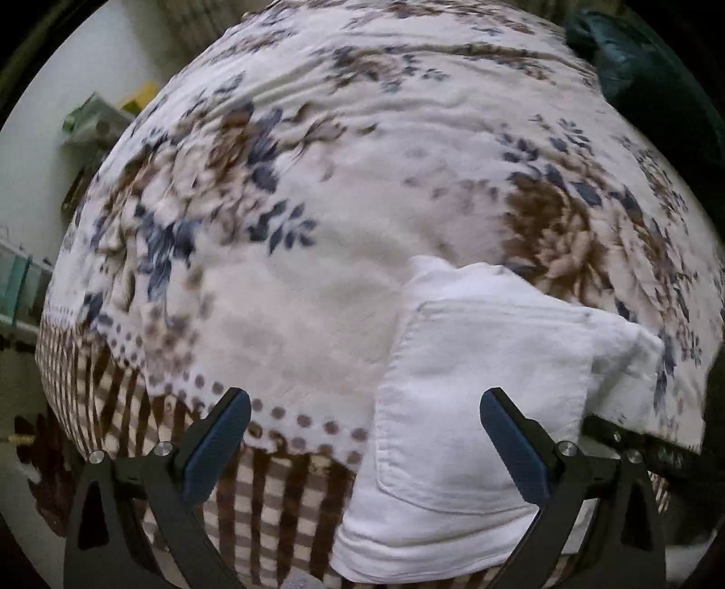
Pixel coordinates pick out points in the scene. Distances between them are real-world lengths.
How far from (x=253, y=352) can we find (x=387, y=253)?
0.544 ft

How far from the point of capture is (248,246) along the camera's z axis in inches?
11.36

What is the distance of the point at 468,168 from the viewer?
31.5cm

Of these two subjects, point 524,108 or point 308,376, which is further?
point 524,108

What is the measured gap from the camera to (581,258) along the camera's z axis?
0.901ft

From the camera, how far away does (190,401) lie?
0.799 ft

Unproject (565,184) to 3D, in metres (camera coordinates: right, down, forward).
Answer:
(0.296, -0.180, 0.305)

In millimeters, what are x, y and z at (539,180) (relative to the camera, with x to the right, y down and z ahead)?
(247, -177, 308)

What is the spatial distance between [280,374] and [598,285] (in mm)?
392

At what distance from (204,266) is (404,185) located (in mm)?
254

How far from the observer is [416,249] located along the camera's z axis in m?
0.278

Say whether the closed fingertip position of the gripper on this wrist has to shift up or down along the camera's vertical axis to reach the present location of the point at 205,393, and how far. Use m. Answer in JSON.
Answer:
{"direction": "down", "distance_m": 0.057}

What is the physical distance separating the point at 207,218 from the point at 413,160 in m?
0.272

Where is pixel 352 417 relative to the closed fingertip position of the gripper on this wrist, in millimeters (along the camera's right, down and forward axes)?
(-11, 68, 111)

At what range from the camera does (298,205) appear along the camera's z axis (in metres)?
0.298

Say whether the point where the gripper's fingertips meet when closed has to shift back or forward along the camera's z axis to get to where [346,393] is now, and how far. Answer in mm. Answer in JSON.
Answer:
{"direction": "forward", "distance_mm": 117}

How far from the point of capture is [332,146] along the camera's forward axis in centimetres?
32.5

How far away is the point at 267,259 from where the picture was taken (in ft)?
0.929

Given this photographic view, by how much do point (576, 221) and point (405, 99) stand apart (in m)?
0.313

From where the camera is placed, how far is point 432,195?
30.4 cm

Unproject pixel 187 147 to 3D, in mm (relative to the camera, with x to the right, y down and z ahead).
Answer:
(-293, -262, 335)

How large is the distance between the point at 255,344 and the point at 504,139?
0.434 metres

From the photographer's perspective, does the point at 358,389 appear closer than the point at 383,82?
Yes

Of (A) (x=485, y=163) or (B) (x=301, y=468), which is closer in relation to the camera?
(B) (x=301, y=468)

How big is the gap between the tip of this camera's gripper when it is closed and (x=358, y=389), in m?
0.125
